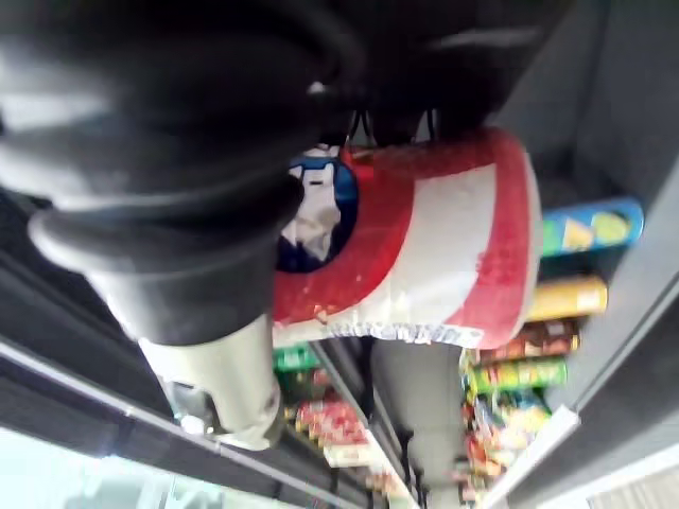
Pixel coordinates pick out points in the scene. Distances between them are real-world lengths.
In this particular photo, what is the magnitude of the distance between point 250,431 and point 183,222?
0.292 feet

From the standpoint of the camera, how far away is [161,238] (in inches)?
2.46

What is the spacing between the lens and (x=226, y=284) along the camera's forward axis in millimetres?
75

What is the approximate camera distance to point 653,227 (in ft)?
1.138

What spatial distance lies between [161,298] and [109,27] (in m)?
0.051

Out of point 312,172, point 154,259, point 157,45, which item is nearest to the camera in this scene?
point 157,45

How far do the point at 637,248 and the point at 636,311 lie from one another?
0.085 m

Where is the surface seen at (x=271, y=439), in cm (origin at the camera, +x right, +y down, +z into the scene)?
(-2.3, 6.8, 12.8)

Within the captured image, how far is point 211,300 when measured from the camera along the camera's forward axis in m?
0.077

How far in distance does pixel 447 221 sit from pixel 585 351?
587 millimetres

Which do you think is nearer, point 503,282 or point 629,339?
point 503,282

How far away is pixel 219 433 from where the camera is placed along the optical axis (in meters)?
0.112

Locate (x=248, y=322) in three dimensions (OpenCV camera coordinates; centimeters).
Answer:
(-2.2, 1.5, 8.8)

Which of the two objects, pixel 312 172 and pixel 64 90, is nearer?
pixel 64 90

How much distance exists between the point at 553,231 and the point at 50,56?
1.403ft

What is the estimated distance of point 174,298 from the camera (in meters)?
0.074

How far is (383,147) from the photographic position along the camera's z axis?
0.412 ft

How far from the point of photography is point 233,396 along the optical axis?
0.105m

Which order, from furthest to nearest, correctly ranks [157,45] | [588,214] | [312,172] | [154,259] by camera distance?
[588,214]
[312,172]
[154,259]
[157,45]

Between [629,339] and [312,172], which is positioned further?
[629,339]

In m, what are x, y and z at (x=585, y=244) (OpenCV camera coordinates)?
(0.287, -0.026, 0.362)

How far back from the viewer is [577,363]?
56.4 cm
